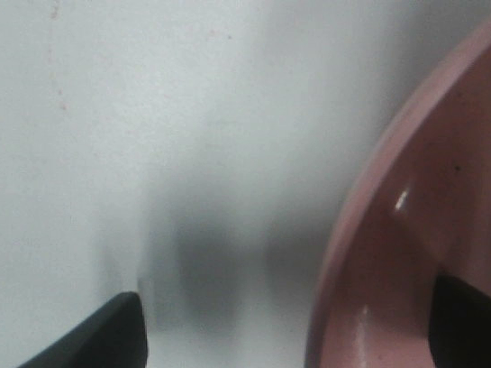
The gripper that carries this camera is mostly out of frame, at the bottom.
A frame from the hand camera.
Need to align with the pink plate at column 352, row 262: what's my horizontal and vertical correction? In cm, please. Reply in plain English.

Correction is 1.4 centimeters to the right and 2.2 centimeters up.

